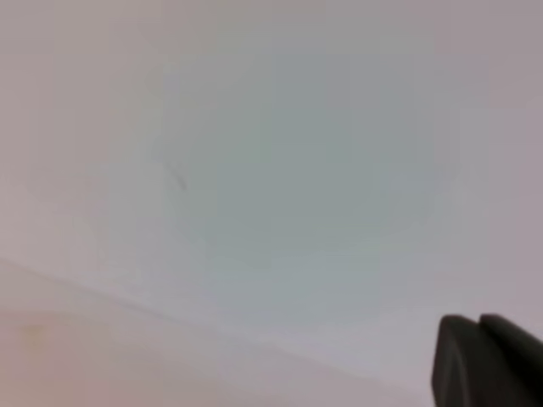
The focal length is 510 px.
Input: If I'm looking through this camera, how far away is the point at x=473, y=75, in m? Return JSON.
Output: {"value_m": 0.452}
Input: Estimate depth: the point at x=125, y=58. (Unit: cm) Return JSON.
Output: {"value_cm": 52.1}
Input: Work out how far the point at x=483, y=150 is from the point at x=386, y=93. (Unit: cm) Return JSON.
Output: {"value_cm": 10.6}
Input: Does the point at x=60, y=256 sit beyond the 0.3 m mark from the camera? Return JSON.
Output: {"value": true}
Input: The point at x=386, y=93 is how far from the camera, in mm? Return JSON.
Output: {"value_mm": 478}
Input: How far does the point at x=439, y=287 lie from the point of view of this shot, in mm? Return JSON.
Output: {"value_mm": 573}
